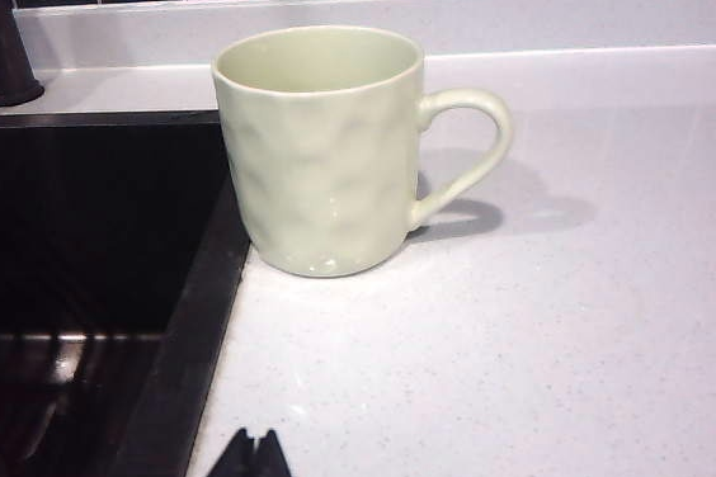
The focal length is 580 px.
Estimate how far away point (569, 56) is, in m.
0.490
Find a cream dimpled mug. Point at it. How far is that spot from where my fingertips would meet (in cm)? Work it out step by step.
Where the fingertips would meet: pixel (263, 453), depth ≈ 9.6 cm
Cream dimpled mug: pixel (321, 155), depth ≈ 22.5 cm
Ahead = object depth − fingertip depth = 22.5 − 9.6 = 12.9 cm
Right of the fingertips ≈ 1.1 cm
Down from the fingertips ≈ -6.6 cm
Distance = √(ahead² + right² + down²) = √(12.9² + 1.1² + (-6.6)²) = 14.5 cm
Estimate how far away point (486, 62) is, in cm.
49.1
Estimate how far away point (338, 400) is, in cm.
21.1
